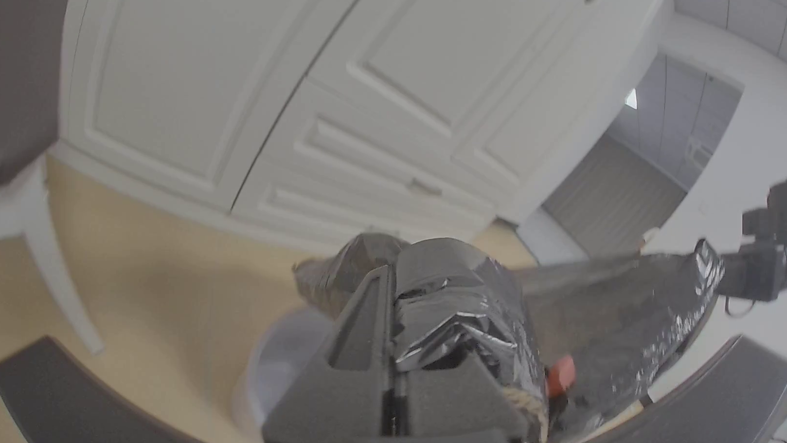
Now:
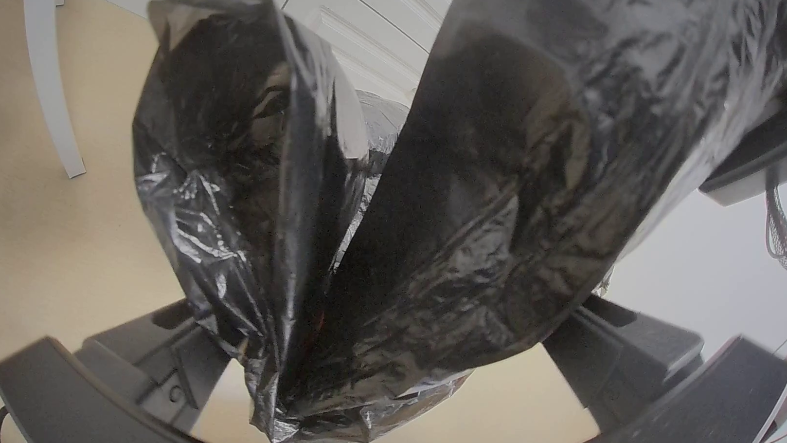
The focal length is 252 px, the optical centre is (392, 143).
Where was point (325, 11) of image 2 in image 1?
[278, 186]
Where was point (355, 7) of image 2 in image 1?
[304, 180]
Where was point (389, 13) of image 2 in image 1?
[334, 179]
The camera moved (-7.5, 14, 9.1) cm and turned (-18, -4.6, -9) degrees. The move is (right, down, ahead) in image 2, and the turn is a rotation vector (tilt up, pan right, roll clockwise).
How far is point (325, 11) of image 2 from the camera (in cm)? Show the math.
Match in image 1: (278, 186)
Lens distortion: too large to triangulate
Estimated depth ≈ 43.0 cm
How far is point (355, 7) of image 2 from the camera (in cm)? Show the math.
Match in image 1: (304, 180)
Lens distortion: too large to triangulate
Estimated depth ≈ 43.5 cm
